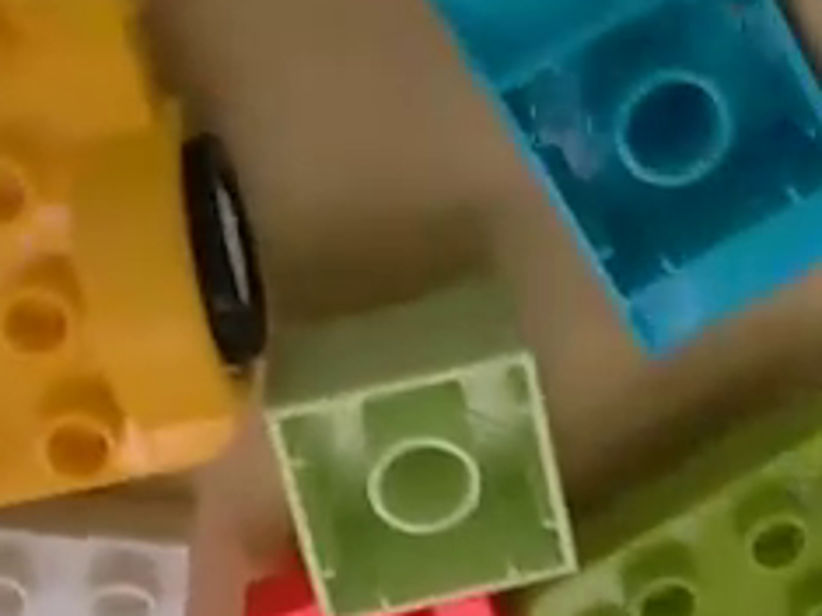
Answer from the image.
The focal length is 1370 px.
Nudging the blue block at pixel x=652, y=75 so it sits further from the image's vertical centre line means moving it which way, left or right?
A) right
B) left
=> A
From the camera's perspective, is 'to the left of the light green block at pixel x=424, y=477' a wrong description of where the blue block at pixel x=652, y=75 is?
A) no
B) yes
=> B
